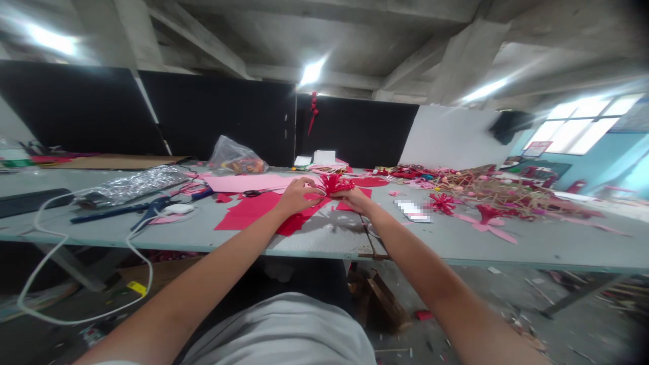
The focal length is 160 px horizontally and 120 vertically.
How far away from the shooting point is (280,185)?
0.723m

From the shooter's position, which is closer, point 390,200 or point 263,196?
point 263,196

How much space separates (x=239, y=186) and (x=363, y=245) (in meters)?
0.549

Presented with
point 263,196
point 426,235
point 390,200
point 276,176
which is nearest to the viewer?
point 426,235

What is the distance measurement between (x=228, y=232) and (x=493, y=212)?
2.639ft

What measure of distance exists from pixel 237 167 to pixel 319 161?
0.511 metres

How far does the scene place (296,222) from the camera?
44.9 cm

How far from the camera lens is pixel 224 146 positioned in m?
0.790

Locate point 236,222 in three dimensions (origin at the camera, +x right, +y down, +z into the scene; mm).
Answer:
(-251, 140, 435)

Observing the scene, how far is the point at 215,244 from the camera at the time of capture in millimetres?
343

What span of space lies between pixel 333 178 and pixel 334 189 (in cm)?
4.2

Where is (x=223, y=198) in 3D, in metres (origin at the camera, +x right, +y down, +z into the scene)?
(-0.352, 0.066, 0.536)

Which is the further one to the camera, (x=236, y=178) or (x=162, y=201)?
(x=236, y=178)

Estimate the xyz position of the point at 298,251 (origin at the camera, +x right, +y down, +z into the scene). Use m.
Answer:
(-0.064, 0.198, 0.348)

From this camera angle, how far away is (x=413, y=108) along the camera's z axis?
1032 millimetres

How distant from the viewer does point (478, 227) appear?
0.509 meters

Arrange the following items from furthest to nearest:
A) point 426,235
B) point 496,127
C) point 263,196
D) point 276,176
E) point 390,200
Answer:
1. point 496,127
2. point 276,176
3. point 390,200
4. point 263,196
5. point 426,235

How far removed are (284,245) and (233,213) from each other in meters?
0.233

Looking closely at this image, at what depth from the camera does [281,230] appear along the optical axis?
1.348ft

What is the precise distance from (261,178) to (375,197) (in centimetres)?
55.7

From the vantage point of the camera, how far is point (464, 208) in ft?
2.139

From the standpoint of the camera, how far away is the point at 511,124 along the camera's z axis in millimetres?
1062

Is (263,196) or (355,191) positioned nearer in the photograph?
(355,191)
